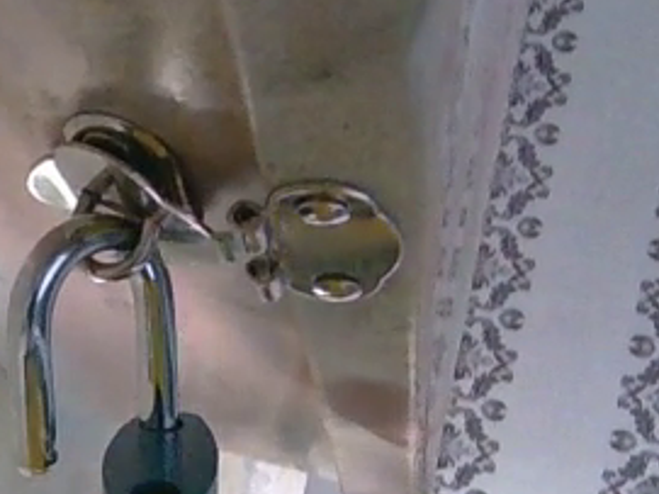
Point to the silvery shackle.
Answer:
(93, 324)

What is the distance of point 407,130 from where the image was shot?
7.4 cm

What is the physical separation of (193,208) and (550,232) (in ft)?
1.857

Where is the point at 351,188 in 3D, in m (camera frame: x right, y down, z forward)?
(0.002, -0.005, 0.083)

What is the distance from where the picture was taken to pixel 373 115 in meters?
0.073

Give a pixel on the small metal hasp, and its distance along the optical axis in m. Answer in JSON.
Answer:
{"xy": [322, 242], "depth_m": 0.092}

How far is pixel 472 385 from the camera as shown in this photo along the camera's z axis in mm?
650

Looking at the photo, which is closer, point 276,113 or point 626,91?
point 276,113

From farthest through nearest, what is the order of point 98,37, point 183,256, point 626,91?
point 626,91 > point 183,256 > point 98,37

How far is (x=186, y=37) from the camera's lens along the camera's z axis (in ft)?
0.239

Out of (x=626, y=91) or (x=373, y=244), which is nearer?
(x=373, y=244)

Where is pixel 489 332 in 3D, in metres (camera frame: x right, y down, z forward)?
(0.100, 0.055, 0.648)

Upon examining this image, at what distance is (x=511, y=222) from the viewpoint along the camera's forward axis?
645mm

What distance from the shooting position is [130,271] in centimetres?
9.5

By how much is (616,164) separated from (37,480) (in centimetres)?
49.7

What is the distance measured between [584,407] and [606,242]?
10.4 centimetres

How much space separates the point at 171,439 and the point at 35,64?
0.039m

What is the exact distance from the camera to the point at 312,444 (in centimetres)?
17.2

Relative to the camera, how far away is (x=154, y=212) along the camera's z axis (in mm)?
93
